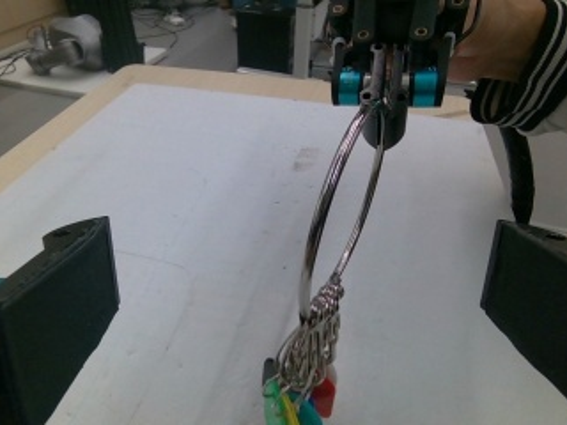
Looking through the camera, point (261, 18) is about 200 centimetres away.
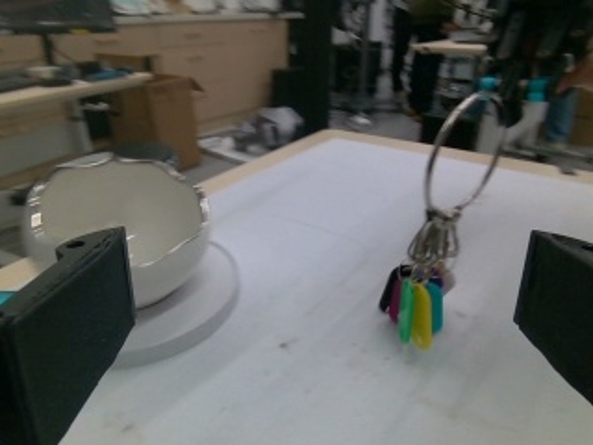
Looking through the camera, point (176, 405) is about 25 centimetres away.
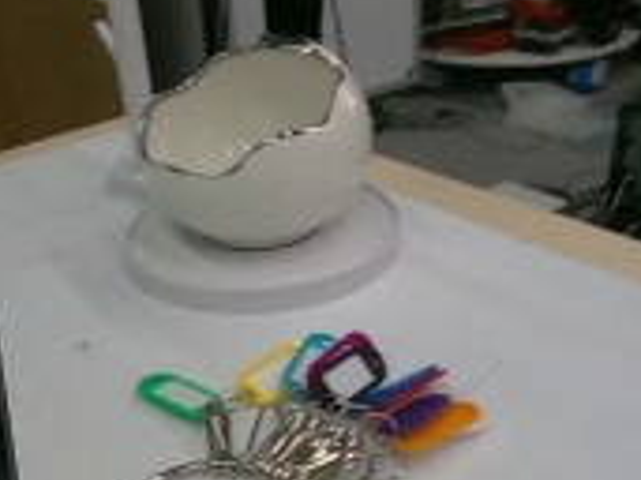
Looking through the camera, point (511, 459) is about 32 centimetres away.
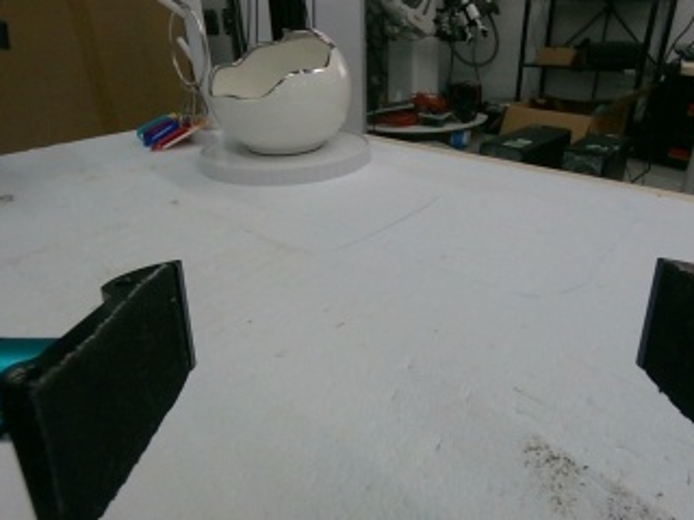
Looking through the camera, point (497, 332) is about 21 centimetres away.
